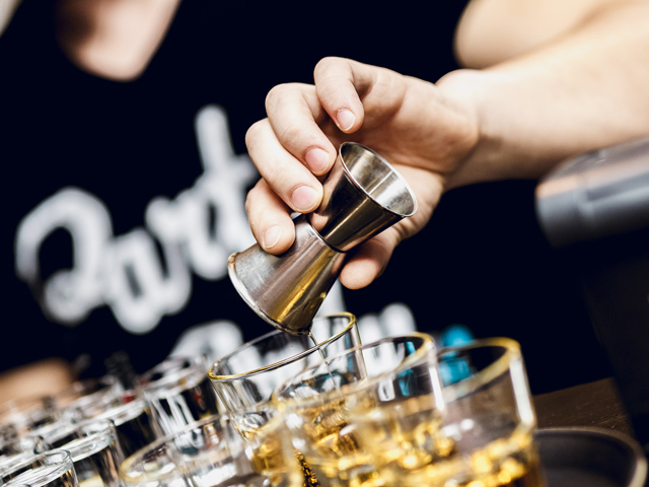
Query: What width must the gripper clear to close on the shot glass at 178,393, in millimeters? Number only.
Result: 37
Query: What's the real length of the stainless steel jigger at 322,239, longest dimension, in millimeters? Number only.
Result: 81
